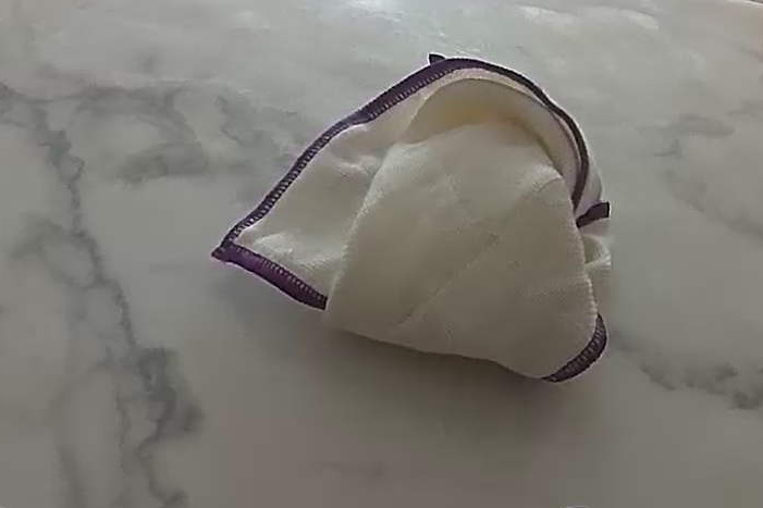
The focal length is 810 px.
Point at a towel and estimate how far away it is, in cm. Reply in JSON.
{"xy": [447, 219], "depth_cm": 23.5}
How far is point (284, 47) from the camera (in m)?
0.36
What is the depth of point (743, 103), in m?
0.37
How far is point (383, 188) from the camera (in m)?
0.24
